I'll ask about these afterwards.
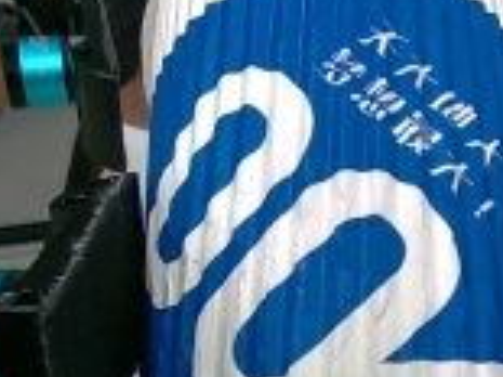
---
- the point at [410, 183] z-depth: 7.4 cm
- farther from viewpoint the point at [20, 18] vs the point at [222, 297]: The point at [20, 18]
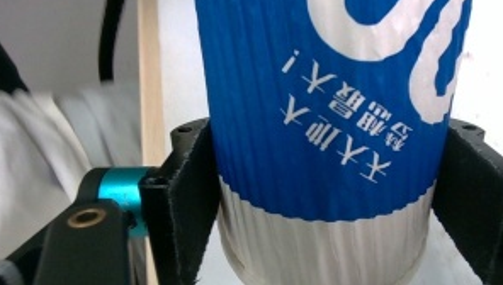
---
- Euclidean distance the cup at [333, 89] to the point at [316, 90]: 0.3 cm
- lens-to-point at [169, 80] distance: 25.1 cm
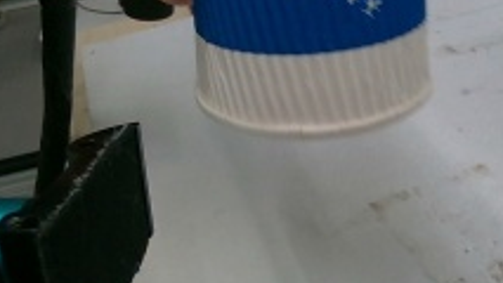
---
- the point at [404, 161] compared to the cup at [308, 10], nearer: The cup at [308, 10]
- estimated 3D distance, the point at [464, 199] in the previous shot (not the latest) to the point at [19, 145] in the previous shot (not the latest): 28.4 cm
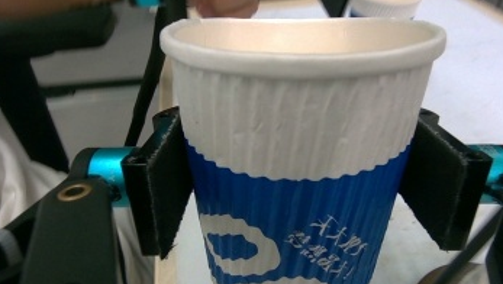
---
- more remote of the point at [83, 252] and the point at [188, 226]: The point at [188, 226]
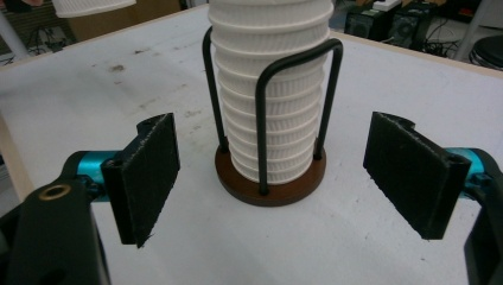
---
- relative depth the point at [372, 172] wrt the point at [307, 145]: -10.2 cm
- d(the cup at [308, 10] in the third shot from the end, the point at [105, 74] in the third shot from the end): 34.8 cm
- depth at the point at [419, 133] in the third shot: 32.1 cm
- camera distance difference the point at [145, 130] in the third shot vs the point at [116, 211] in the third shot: 27.0 cm
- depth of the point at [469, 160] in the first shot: 7.7 cm
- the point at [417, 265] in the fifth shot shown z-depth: 17.9 cm
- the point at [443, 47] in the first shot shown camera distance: 8.7 cm
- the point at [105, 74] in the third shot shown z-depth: 44.7 cm
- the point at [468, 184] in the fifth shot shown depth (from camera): 7.6 cm
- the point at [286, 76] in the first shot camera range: 8.4 cm
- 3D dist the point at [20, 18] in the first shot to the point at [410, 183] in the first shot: 13.1 cm
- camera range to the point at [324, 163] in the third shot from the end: 31.0 cm
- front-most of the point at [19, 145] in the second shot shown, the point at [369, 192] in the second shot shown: The point at [369, 192] in the second shot shown
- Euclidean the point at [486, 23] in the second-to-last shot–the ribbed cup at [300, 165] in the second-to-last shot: 57.6 cm
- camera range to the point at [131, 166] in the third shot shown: 10.5 cm
